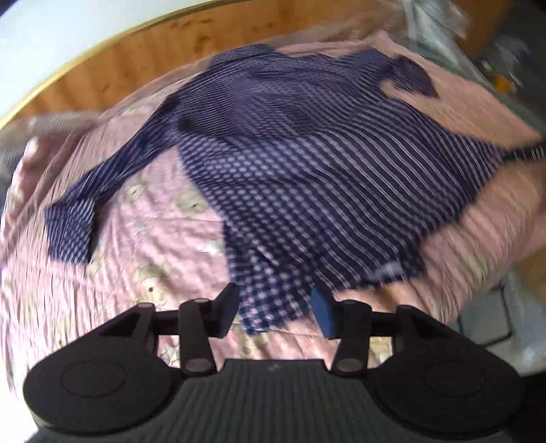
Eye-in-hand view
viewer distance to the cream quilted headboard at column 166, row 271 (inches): not in the image
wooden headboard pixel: column 119, row 64
